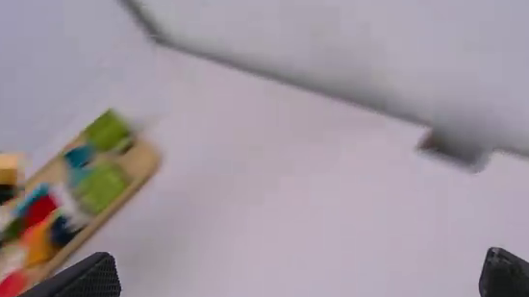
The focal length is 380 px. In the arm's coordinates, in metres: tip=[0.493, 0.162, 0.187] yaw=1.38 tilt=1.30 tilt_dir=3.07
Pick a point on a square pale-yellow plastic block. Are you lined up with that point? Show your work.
Square pale-yellow plastic block: pixel (2, 164)
Where the gripper would land if lowered straight down: below the image
Gap right in the image ≈ -0.246 m
Gap up in the image ≈ 0.142 m
Image right, in the arm's axes = (cos(yaw), sin(yaw)) = (cos(1.38), sin(1.38)) = (0.190, 0.982)
Image up, in the arm's axes = (-sin(yaw), cos(yaw)) = (-0.982, 0.190)
Move = gap right * image right + gap up * image up = -0.246 * (0.190, 0.982) + 0.142 * (-0.982, 0.190) = (-0.186, -0.215) m
New position = tip + move = (0.493, 0.162) + (-0.186, -0.215) = (0.307, -0.053) m
Distance to move = sqrt((-0.186)^2 + (-0.215)^2) = 0.284 m
Lined up (within 0.02 m)? 0.284 >= 0.02, so no
